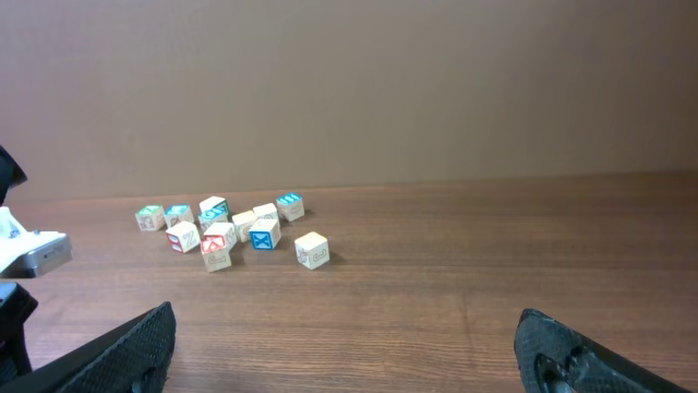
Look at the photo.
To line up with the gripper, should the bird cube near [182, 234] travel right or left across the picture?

Right.

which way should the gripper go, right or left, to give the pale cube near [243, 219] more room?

Right.

